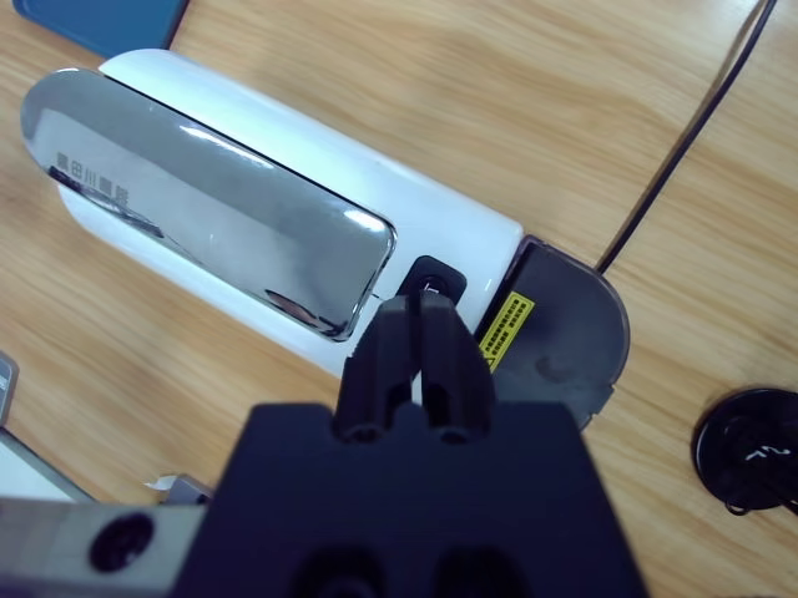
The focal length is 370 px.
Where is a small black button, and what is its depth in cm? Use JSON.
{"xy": [430, 274], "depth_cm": 13.1}
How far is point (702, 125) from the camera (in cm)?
29.9
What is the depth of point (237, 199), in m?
0.14
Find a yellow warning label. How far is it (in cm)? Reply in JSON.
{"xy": [516, 308], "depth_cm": 17.9}
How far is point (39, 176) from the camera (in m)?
0.41
